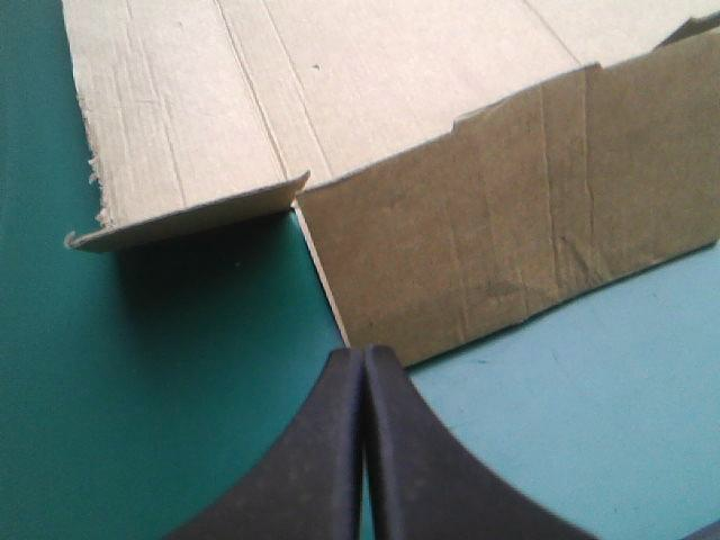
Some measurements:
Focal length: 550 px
the spot at pixel 152,304 camera depth (cm) = 26.2
farthest of the spot at pixel 577,474 and the spot at pixel 306,206 = spot at pixel 577,474
the spot at pixel 623,222 z-depth (cm) = 22.3
the spot at pixel 86,172 observed depth (cm) = 30.3
the spot at pixel 500,342 z-depth (cm) = 23.4
